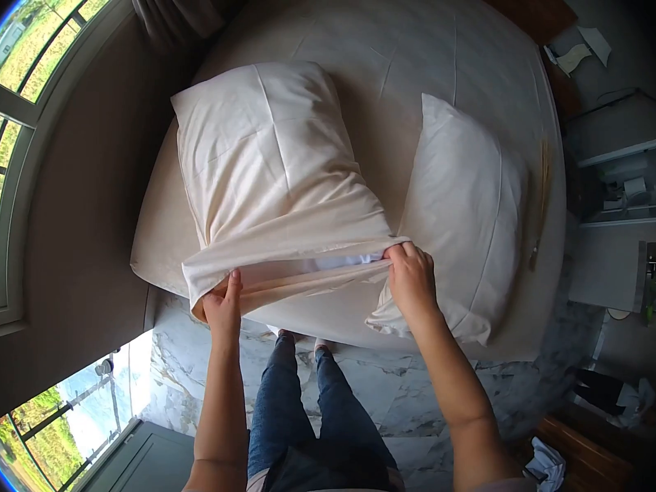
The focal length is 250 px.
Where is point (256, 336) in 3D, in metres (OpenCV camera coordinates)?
(-0.329, 0.417, 1.077)

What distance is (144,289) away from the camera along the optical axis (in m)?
0.88

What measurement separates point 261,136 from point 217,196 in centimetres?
13.4

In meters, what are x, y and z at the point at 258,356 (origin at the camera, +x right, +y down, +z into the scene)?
(-0.326, 0.526, 1.081)

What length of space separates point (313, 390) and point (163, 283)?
2.872ft

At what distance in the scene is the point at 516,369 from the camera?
1264 millimetres

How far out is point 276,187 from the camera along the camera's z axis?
40.0 cm

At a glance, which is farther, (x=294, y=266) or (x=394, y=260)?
(x=294, y=266)

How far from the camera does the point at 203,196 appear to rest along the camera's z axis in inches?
17.01

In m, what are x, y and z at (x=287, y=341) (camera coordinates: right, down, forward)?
(-0.172, 0.409, 1.019)

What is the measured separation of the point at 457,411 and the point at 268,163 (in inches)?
19.50

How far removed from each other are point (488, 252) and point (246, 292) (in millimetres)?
523

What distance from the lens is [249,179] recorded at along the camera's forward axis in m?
0.41

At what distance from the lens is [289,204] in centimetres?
40.4

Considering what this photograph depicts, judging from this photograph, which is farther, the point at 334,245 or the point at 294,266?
the point at 294,266

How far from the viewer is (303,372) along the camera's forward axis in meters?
1.10

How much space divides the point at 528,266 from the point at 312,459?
2.785 feet

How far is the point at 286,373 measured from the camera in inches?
27.27

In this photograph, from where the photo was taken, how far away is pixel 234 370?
322 millimetres

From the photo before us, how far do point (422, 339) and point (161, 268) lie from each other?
2.102 feet
